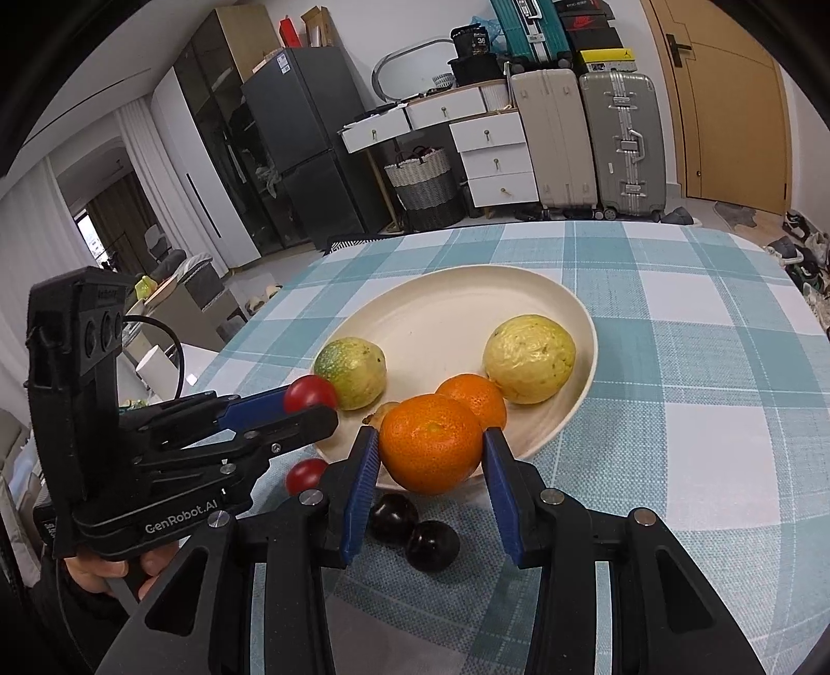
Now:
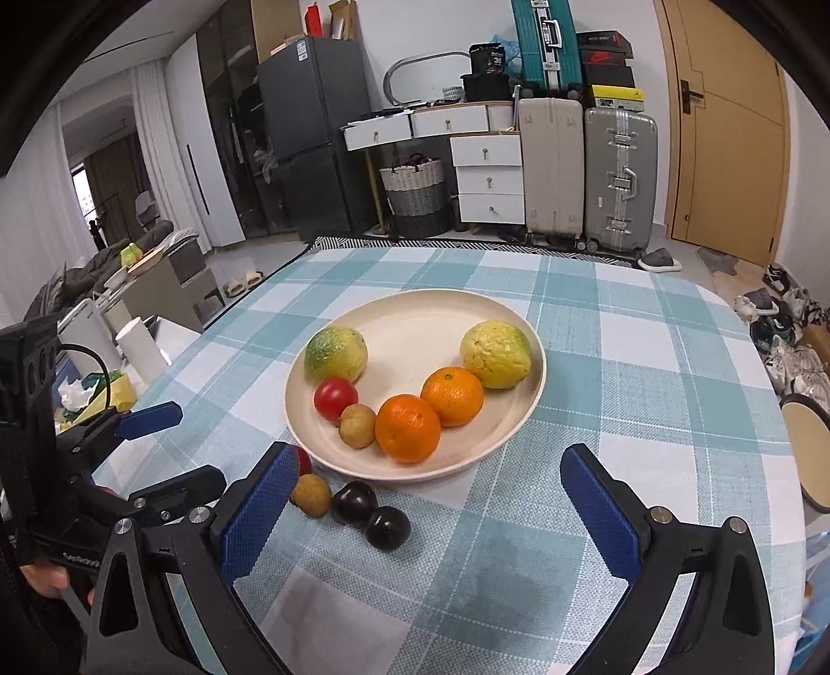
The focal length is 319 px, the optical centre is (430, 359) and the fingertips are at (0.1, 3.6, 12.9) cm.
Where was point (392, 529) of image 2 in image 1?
[437, 547]
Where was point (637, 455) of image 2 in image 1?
[707, 423]
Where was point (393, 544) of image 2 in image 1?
[440, 565]
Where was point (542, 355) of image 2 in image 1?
[589, 322]
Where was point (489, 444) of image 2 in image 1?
[543, 434]
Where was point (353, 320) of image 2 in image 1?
[373, 313]
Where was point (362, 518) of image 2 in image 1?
[401, 537]
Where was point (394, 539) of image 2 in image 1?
[440, 558]
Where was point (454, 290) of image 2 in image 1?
[478, 266]
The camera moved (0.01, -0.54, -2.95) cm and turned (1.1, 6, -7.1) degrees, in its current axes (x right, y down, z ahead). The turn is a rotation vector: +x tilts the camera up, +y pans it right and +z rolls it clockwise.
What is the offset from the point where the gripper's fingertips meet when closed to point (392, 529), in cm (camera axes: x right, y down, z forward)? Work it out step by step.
Match in image 1: (437, 547)
Lens distortion: too large to triangulate
Depth: about 14.3 cm
Right of the camera: about -1.9 cm
Down from the camera: about 8.5 cm
From the fingertips = (right, down, depth) - fingertips = (-1.9, 8.5, 14.3) - (0.1, 3.6, 12.9) = (-2.0, 4.9, 1.4) cm
Between the fingers? no
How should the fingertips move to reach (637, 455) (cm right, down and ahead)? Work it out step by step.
Match in image 1: (707, 423)
Lens distortion: too large to triangulate
Depth: about 16.4 cm
Right of the camera: about 13.1 cm
Down from the camera: about 6.0 cm
From the fingertips = (right, down, depth) - fingertips = (13.1, 6.0, 16.4) - (0.1, 3.6, 12.9) = (13.0, 2.4, 3.5) cm
Between the fingers? no
